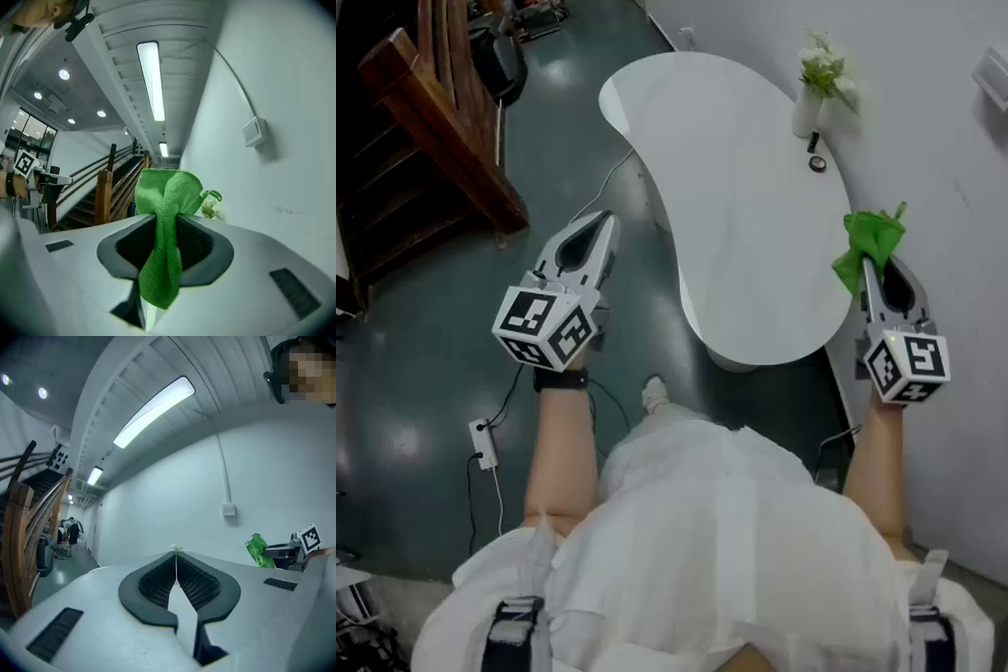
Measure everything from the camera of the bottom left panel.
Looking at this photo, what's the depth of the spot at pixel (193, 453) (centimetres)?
Approx. 102.5 cm

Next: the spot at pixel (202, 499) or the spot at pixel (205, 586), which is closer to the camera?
The spot at pixel (205, 586)

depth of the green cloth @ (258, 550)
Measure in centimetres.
Approx. 23.0 cm

